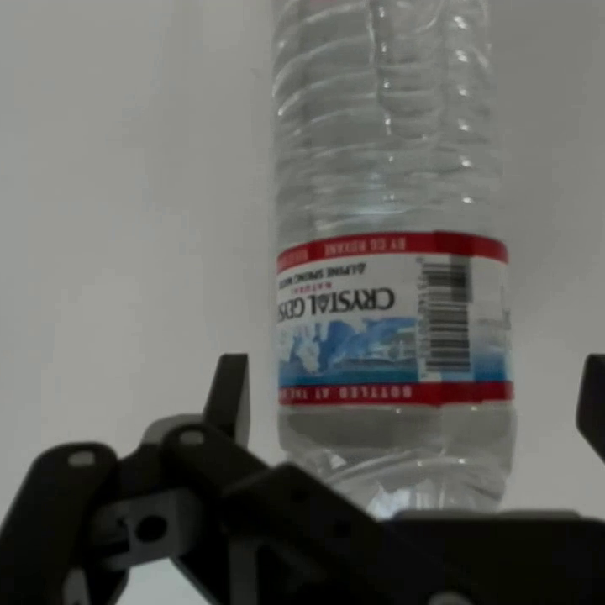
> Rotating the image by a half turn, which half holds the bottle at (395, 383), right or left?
left
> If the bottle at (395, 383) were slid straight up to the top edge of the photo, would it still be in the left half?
no
